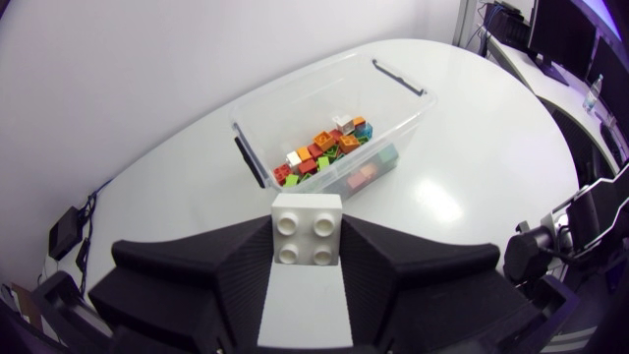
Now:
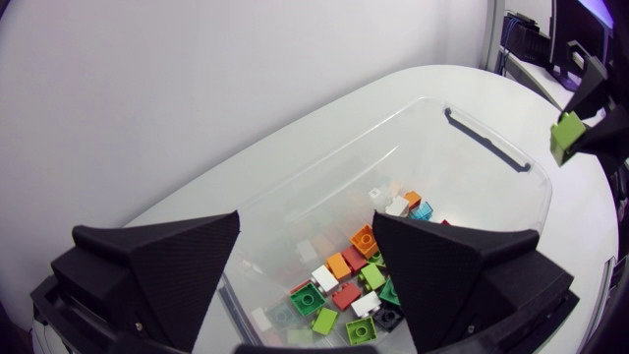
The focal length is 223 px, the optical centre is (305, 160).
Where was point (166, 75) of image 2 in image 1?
[198, 35]
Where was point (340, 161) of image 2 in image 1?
[303, 82]
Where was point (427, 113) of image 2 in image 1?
[360, 62]
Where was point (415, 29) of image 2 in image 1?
[394, 8]
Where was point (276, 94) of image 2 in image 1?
[274, 53]
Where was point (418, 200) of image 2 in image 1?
[363, 121]
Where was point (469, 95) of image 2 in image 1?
[431, 64]
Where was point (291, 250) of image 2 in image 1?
[274, 133]
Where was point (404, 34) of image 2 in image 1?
[383, 13]
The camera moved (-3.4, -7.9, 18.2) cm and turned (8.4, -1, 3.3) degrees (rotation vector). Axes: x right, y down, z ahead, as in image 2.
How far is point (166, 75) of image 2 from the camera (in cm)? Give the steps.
In image 1: (198, 35)
Lens distortion: too large to triangulate
Estimated depth ≈ 31.7 cm
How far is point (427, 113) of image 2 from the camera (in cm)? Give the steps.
In image 1: (360, 62)
Lens distortion: too large to triangulate
Estimated depth ≈ 22.7 cm
